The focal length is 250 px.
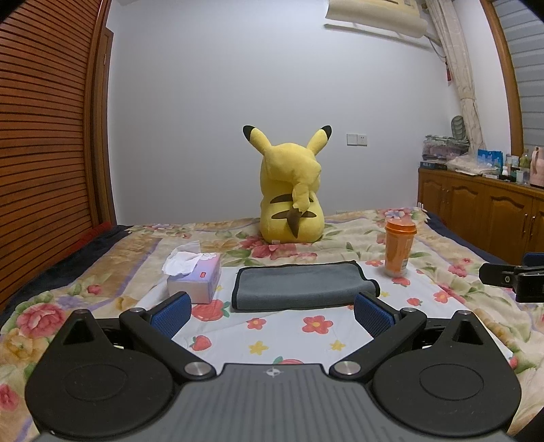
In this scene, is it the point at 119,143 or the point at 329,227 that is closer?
the point at 329,227

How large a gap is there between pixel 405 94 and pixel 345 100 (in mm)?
560

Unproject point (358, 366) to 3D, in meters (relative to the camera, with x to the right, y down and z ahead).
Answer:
(0.023, 0.036, 0.060)

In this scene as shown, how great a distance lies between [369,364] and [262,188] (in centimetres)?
89.8

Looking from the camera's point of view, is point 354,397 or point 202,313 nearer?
point 354,397

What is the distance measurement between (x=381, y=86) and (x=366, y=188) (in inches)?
33.92

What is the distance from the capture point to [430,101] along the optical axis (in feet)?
5.442

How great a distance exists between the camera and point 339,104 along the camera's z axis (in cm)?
167.3

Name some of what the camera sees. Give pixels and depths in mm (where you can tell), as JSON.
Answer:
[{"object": "tissue box", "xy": [196, 277], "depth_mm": 477}, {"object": "slatted wardrobe", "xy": [44, 136]}, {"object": "wooden cabinet", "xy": [483, 211], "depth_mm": 1150}, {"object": "orange lidded cup", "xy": [398, 247], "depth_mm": 546}, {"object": "white flowered cloth", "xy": [292, 337], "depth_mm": 388}, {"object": "yellow plush toy", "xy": [291, 190], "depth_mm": 843}]

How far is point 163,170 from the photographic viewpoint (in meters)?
1.717

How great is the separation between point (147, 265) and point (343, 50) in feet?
6.512

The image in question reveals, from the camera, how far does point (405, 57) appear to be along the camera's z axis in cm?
155.0

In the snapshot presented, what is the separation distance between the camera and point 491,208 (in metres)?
1.076

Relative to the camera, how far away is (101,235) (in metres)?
0.794

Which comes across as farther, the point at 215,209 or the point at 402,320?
the point at 215,209

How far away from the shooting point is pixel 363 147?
177.7 centimetres

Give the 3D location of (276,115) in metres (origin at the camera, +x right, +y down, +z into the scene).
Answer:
(0.009, -0.860, 1.676)

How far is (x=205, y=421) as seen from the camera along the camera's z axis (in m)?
0.041
